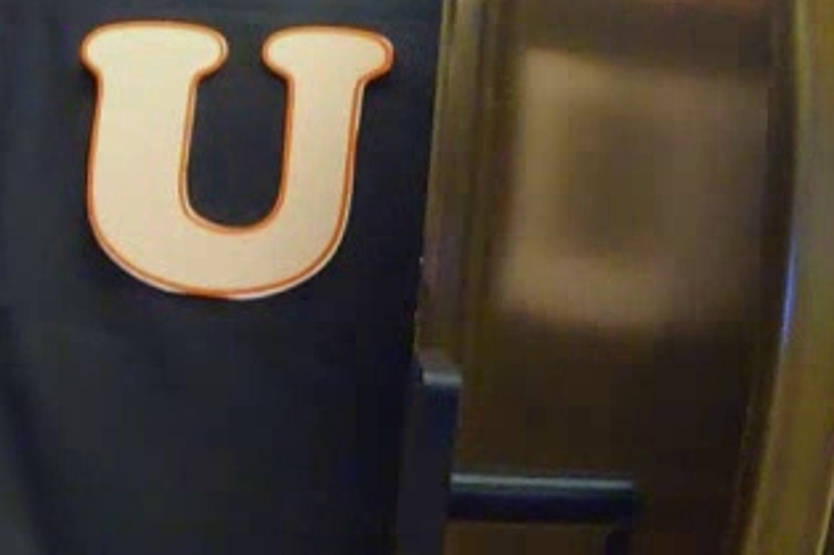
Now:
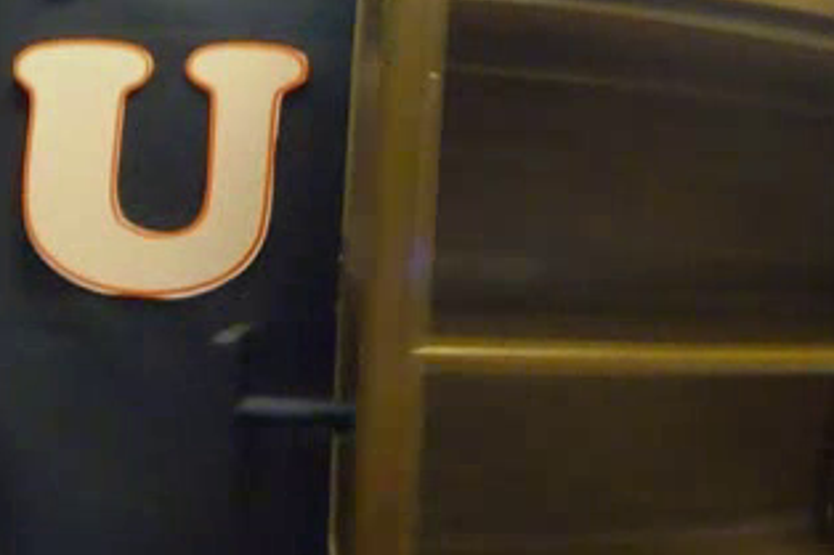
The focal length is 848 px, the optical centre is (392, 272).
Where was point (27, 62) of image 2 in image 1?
[95, 44]
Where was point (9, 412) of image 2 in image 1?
[66, 414]
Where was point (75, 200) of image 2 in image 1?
[142, 190]
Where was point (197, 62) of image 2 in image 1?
[275, 47]
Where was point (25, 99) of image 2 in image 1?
[92, 83]
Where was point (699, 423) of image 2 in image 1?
hidden
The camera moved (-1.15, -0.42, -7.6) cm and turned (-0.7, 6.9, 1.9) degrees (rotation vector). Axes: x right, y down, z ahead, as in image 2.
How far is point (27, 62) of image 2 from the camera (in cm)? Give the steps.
In image 1: (95, 44)
Lens distortion: too large to triangulate
Depth by eye: about 87.0 cm
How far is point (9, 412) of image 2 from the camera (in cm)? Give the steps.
In image 1: (66, 414)
Lens distortion: too large to triangulate
Depth by eye: about 92.9 cm
